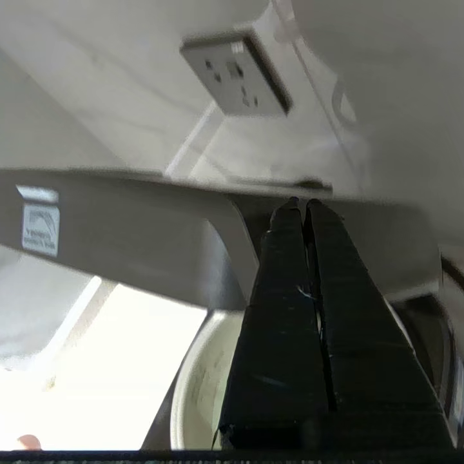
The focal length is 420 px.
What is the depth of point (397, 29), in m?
0.316
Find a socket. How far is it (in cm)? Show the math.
Location: (228, 62)
Edges: (211, 36), (267, 115)
Apparent size = √((267 − 211)² + (115 − 36)²) = 97 px
Physical size ≈ 10.5 cm
Distance = focal length × physical size ÷ apparent size = 420 × 10.5 ÷ 97 = 45.5 cm
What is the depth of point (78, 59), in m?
0.571
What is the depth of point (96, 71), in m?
0.582
